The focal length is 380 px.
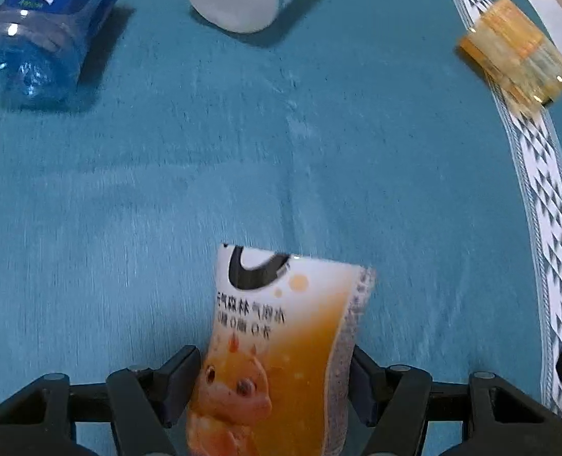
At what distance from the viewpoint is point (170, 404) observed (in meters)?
0.103

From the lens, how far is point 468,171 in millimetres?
221

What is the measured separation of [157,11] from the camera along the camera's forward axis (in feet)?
0.680

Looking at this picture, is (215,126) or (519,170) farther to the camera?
(519,170)

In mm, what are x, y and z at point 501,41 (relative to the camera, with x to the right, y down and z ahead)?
(152, -133, 212)

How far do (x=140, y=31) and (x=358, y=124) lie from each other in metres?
0.143

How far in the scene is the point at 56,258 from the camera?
0.525 ft

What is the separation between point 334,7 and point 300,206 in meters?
0.155

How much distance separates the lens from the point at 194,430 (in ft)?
0.362

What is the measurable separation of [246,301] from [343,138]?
0.125 m

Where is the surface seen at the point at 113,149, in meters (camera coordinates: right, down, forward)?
(-0.084, -0.042, 0.179)

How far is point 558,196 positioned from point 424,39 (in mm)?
156

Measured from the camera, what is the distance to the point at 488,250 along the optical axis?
0.687 feet

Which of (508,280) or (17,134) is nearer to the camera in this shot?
(17,134)

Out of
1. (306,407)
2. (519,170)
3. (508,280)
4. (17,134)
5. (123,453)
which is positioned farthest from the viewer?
(519,170)

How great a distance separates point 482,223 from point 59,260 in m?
0.235

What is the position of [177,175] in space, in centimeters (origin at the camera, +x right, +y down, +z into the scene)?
(-5.0, -2.6, 18.2)

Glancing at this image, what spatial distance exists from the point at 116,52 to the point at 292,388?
202 millimetres

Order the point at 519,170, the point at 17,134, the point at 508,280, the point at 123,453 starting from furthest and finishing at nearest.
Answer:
the point at 519,170, the point at 508,280, the point at 17,134, the point at 123,453

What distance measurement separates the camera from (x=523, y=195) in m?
0.228

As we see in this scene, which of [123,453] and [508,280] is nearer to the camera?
[123,453]

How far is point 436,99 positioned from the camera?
9.10 inches

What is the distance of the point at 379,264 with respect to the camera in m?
0.192
